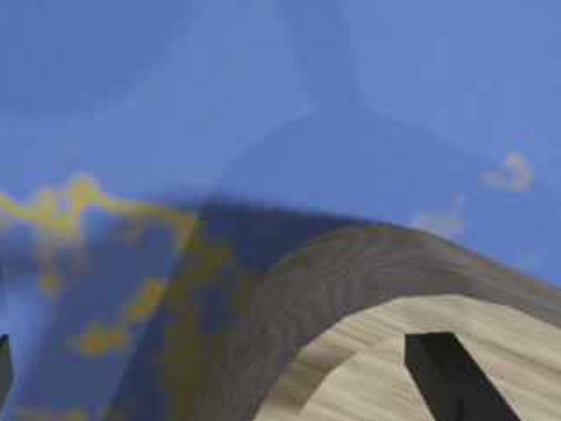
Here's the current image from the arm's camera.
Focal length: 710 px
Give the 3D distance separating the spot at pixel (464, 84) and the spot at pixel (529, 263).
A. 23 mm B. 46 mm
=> B
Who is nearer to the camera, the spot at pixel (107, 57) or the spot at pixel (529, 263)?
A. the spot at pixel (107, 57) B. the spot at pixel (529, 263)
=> A
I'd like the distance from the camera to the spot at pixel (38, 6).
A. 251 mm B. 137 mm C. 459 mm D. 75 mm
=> B
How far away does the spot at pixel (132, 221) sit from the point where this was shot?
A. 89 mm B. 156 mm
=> B
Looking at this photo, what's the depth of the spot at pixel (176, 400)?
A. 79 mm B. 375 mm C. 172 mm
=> C
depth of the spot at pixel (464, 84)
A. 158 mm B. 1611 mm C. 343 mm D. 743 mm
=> A
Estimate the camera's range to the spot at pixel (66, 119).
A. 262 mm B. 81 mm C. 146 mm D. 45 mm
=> C
